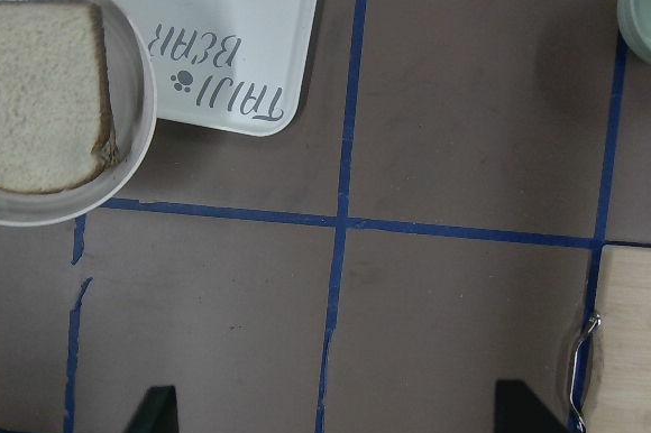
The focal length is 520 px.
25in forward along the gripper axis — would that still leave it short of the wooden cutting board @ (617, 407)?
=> No.
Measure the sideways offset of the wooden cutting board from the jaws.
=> Right: 11.2in.
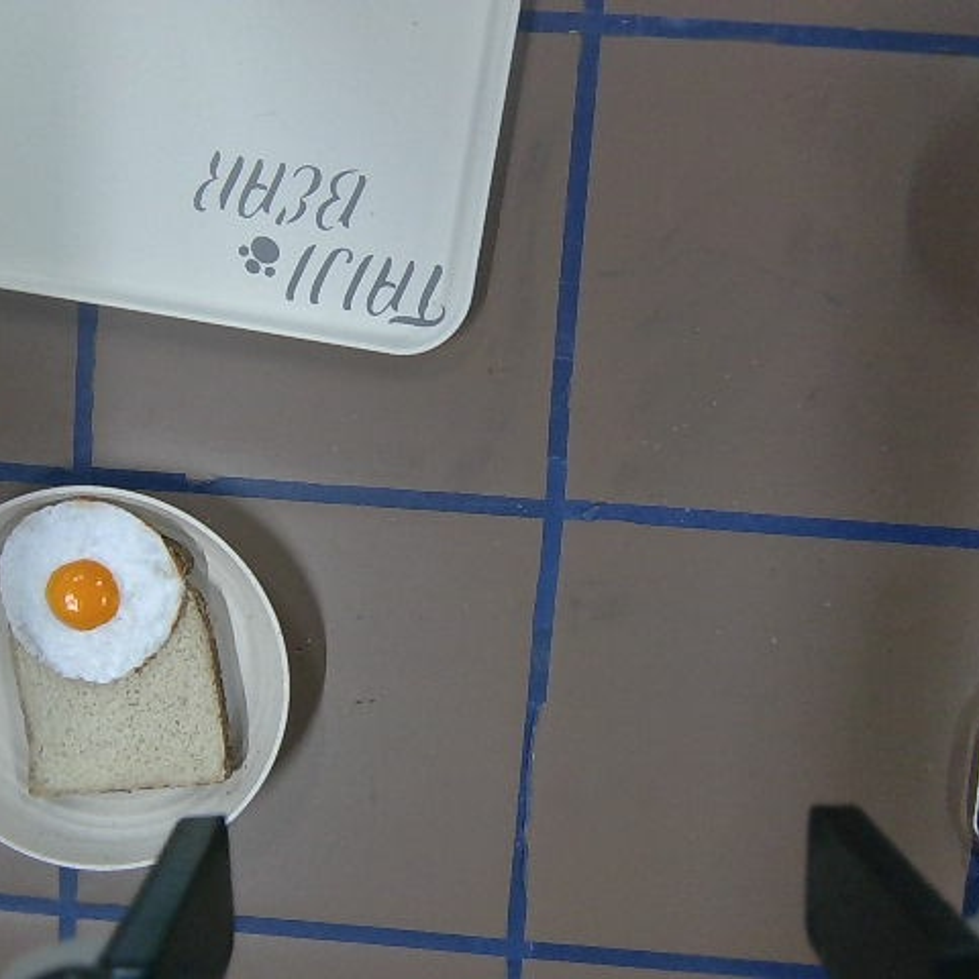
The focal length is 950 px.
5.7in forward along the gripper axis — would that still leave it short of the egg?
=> Yes.
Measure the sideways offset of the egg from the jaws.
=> Left: 7.3in.
